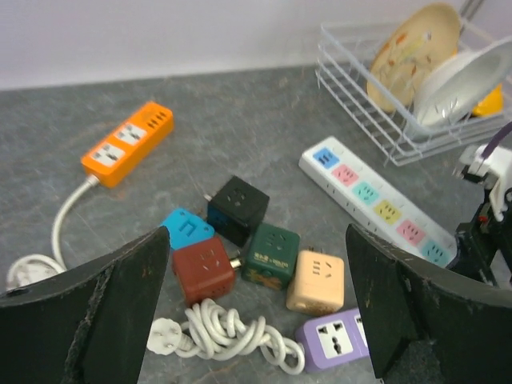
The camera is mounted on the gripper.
[request] If this image were shown on a transparent display and viewed from its back, is the dark green cube adapter to the right or left of the white power strip near x=356, y=187? Format: JSON
[reply] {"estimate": "right"}
[request] Cropping slivers off the image's upper edge, which object is lost sooner, the white power strip near x=356, y=187 or the tan cube plug? Format: JSON
[reply] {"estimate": "the white power strip"}
[request] Placing cropped thumbnails of the white power strip near x=356, y=187 and the dark green cube adapter side by side in their original left-to-right order, which would be at the right end, the dark green cube adapter or the white power strip near x=356, y=187? Format: JSON
[reply] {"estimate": "the white power strip"}
